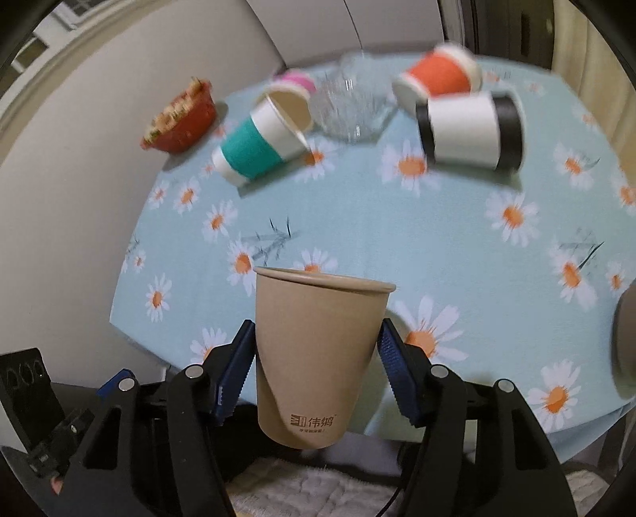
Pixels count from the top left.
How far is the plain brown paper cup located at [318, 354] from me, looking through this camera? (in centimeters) 8.9 centimeters
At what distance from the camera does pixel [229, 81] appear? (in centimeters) 85.0 centimeters
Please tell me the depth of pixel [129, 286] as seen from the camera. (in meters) 0.313 meters
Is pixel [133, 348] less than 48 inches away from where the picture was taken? Yes
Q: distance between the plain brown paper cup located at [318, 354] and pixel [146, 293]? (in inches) 12.2 inches
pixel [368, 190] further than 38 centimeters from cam No
